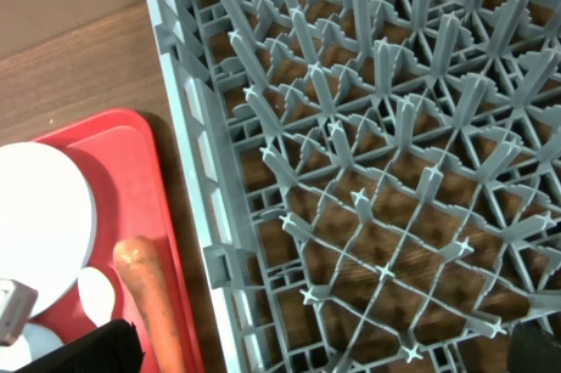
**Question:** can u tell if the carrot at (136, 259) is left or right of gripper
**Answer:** Left, as far as I can tell.

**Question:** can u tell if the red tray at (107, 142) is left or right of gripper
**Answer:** Left, as far as I can tell.

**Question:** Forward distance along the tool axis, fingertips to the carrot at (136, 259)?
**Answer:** That'd be 8.5 inches.

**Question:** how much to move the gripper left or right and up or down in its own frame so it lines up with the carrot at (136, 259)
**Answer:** You'd move 6.4 inches left and 4.8 inches down.

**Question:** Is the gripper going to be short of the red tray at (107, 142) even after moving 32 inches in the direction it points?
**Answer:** Nope

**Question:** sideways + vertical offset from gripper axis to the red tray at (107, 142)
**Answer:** You'd move 9.0 inches left and 2.0 inches down.

